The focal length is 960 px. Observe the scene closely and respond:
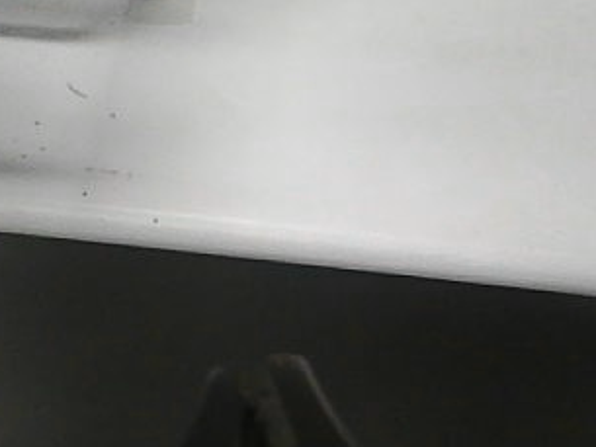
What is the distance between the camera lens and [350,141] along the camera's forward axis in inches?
15.58

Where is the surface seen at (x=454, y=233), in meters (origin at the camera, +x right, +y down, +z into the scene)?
(0.061, 0.004, 0.379)

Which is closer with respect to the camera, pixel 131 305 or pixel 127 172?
pixel 127 172

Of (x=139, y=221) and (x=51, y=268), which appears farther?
(x=51, y=268)

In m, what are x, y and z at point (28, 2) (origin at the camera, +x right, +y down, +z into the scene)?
(-0.122, -0.099, 0.425)

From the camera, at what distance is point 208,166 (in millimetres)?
392

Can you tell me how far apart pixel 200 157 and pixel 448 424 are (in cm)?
75.6

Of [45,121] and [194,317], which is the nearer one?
[45,121]

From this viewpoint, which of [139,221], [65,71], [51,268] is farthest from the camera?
[51,268]

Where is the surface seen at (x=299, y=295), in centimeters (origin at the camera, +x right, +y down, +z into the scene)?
(0.2, 7.8, 104.6)

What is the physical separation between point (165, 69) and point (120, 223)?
0.073 meters

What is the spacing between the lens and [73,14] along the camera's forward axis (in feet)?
1.385

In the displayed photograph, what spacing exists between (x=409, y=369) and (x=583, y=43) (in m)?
0.726

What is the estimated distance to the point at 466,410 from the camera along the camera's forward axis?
3.547 ft

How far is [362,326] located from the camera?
1.080 m

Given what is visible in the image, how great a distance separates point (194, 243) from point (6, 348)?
0.842 m

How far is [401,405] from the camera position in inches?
42.78

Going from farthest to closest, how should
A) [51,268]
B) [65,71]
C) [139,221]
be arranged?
[51,268], [65,71], [139,221]

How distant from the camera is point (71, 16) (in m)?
0.422

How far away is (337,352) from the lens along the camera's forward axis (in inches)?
43.46

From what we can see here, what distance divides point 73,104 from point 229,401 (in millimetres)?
323

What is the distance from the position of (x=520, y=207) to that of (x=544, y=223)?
11 mm

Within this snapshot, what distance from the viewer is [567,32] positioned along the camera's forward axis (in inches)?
16.32
